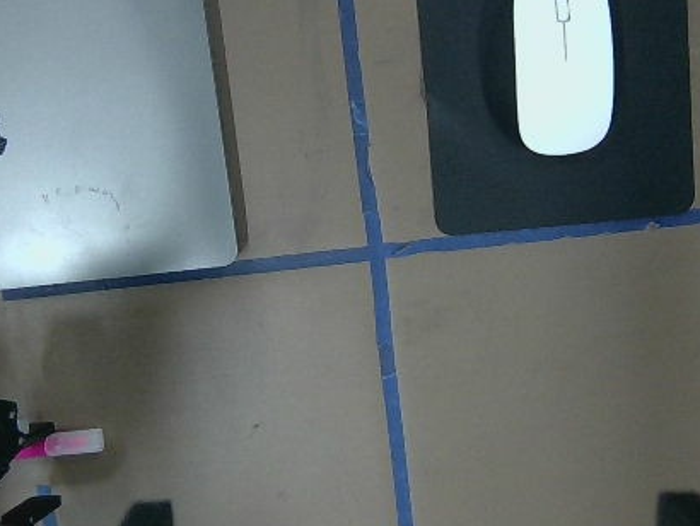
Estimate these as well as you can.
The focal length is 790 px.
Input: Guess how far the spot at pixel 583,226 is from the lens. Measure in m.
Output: The depth is 0.509m.
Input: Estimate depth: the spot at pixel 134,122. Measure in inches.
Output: 19.6in or so.
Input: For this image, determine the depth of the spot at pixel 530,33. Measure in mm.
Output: That's 462mm.
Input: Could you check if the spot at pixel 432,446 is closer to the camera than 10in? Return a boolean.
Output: False
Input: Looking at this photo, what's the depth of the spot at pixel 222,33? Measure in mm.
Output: That's 491mm.
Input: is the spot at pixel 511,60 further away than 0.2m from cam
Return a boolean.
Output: True
